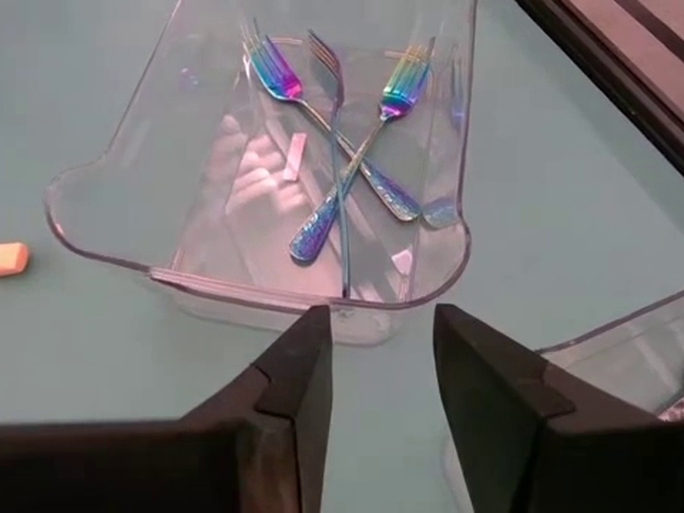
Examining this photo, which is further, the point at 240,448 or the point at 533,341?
the point at 533,341

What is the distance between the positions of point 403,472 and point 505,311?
0.107 meters

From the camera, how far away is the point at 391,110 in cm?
32.5

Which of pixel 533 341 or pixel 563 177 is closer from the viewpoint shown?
pixel 533 341

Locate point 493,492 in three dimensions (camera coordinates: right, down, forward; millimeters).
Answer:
(25, 38, 75)

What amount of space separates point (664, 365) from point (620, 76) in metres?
0.207

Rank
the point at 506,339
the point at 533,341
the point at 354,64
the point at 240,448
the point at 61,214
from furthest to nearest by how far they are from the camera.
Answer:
the point at 354,64
the point at 61,214
the point at 533,341
the point at 506,339
the point at 240,448

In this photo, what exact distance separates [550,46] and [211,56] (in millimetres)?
265

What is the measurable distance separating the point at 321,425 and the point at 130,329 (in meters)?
0.214

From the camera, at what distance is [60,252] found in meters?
0.283

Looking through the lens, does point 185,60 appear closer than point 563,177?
No

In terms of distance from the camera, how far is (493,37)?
14.41 inches

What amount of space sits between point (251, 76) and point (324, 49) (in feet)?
0.191

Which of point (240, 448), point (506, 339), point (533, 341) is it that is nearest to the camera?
point (240, 448)

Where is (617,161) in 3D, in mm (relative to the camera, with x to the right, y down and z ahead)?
(188, -65, 317)

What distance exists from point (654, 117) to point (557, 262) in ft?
0.447

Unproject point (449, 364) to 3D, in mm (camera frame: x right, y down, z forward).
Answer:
(21, 21, 92)

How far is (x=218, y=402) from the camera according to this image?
6.3cm

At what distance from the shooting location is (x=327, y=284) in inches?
10.85

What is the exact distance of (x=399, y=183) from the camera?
1.006 ft

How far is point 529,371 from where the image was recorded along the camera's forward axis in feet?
0.237

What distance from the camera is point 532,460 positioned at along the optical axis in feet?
0.206

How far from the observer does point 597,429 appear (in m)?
0.055
